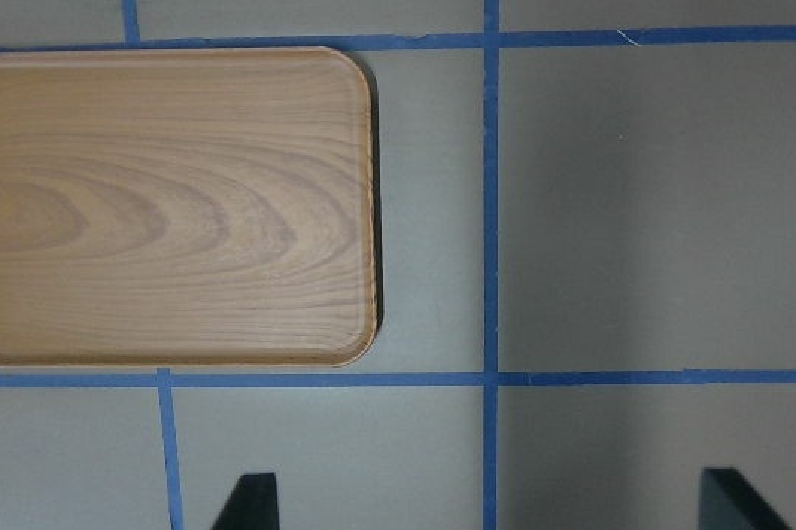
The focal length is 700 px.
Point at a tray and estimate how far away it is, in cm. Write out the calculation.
Pixel: (163, 207)
Endpoints: (163, 51), (163, 364)
Size in the image = 364 - 51 = 313 px
Physical size: about 22.2 cm
Depth = focal length * physical size / size in the image = 700 * 22.2 / 313 = 49.6 cm
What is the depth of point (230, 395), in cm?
51.4
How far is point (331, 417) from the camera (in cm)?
51.5
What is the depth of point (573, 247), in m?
0.487
